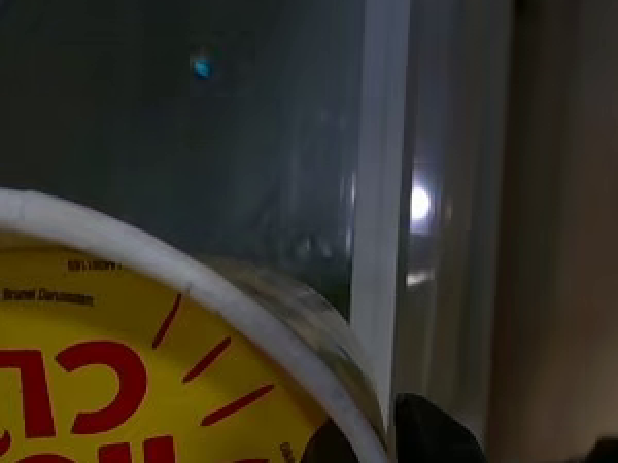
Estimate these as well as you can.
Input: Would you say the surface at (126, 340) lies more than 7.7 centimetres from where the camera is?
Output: yes
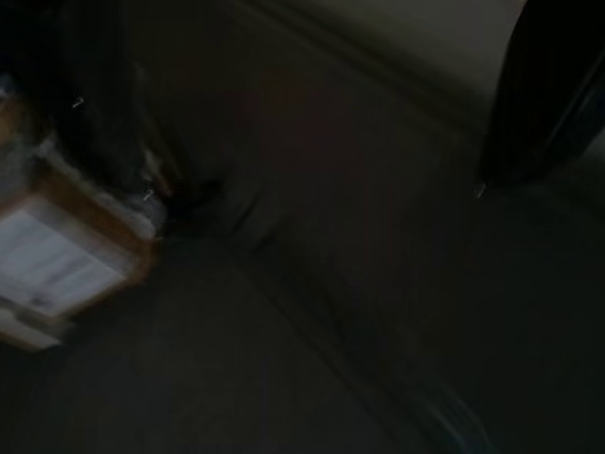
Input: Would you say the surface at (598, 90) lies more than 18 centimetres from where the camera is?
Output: no
